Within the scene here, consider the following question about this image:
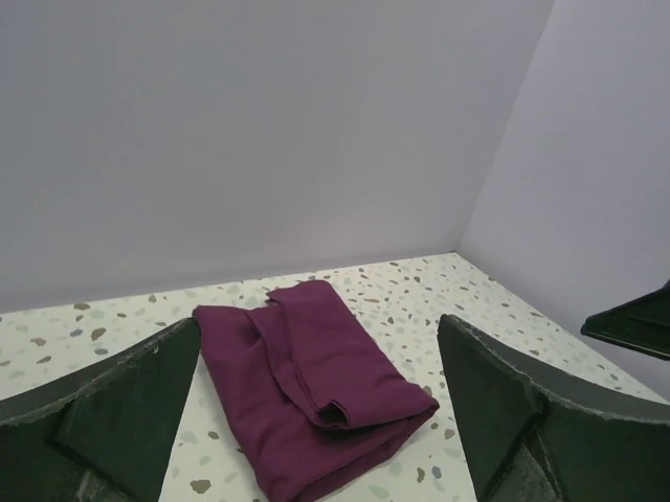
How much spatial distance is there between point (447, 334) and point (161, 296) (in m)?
0.599

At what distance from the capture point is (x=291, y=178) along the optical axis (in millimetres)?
695

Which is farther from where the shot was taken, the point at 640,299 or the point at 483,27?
the point at 483,27

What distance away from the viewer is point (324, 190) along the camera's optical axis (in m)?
0.745

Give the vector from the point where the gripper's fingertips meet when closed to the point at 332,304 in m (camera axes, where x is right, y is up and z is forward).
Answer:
(-0.007, -0.056, 0.505)

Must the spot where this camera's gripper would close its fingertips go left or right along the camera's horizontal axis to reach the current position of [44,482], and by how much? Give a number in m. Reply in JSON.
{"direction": "left", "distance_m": 0.042}

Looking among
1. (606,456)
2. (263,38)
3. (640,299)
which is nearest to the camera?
(606,456)

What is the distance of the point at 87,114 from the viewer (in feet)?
1.606

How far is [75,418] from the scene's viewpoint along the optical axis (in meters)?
0.076

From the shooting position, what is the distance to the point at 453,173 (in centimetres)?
91.3

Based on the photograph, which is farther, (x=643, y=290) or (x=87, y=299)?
(x=643, y=290)

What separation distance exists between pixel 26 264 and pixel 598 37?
3.345 ft

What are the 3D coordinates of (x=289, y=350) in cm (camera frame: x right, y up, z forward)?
(-7.0, -12.9, 54.6)

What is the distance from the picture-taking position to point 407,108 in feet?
2.457

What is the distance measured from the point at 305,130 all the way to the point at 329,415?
435 mm

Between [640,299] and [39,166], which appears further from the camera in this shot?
[39,166]

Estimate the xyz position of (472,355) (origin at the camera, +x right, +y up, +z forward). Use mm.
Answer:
(36, -28, 111)

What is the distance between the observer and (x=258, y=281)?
29.04 inches

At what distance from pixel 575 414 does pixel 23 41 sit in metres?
0.576

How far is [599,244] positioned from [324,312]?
22.53 inches

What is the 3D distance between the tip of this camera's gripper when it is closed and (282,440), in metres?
0.340

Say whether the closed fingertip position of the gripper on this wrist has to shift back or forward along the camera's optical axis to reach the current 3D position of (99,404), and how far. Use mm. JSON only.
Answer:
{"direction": "back", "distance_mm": 64}

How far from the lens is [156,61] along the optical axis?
49.8cm

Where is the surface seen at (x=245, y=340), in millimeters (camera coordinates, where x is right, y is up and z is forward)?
(-127, -113, 537)

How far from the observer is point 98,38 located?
0.457 metres

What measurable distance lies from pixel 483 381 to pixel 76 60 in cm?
54.9

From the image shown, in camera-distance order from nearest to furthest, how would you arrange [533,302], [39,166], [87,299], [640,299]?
[640,299] → [39,166] → [87,299] → [533,302]
